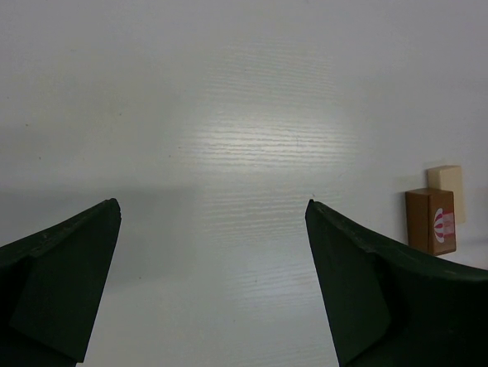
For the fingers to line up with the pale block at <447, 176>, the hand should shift 22.7 cm to the right.
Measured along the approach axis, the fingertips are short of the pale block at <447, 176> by 11.6 cm.
